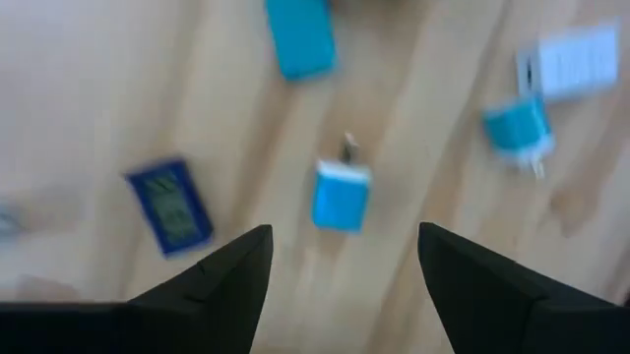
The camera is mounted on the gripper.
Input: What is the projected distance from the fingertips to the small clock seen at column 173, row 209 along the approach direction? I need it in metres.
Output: 0.092 m
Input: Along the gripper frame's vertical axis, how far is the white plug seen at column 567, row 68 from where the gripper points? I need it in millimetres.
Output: up 54 mm
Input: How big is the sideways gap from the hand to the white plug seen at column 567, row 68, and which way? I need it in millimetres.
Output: right 139 mm
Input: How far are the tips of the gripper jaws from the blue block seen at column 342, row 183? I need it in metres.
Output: 0.080 m
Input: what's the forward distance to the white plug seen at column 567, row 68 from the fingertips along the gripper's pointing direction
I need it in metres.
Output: 0.104 m
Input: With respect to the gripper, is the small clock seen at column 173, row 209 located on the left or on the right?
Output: left
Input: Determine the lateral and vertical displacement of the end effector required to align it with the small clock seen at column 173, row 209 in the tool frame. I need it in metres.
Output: left 0.105 m and down 0.034 m
